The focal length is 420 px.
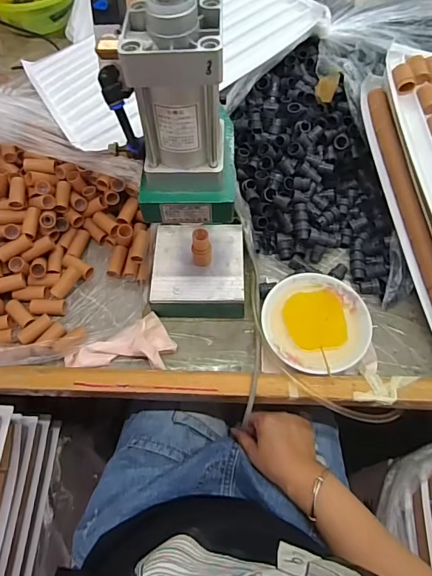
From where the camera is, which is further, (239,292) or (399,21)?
(399,21)

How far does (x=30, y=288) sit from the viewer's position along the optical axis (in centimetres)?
58.8

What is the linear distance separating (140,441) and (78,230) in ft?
1.041

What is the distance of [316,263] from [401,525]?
414 mm

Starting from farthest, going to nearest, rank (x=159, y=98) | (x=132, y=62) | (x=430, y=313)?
(x=430, y=313), (x=159, y=98), (x=132, y=62)

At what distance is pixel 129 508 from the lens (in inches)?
20.35

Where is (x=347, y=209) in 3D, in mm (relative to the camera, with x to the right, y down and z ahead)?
(195, -119, 625)

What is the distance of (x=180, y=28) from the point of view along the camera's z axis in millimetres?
280

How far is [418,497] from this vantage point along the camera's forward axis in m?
0.677

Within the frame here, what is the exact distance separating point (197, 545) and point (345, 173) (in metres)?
0.525

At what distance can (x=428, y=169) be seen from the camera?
53.2 centimetres

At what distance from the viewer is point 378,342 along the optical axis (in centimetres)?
56.2

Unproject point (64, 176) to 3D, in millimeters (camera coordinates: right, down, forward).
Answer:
(-234, -174, 627)

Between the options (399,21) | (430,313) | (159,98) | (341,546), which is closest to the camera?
(159,98)

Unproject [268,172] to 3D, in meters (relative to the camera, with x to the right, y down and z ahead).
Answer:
(0.077, -0.175, 0.616)

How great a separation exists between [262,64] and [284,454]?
564mm

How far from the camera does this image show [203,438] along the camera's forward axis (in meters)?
0.584

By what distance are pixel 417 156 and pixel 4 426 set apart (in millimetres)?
624

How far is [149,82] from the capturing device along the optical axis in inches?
11.74

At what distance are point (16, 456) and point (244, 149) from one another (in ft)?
1.750

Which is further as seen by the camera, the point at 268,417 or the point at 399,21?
the point at 399,21

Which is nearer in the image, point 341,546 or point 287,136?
point 341,546

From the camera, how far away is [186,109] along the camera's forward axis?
321 mm
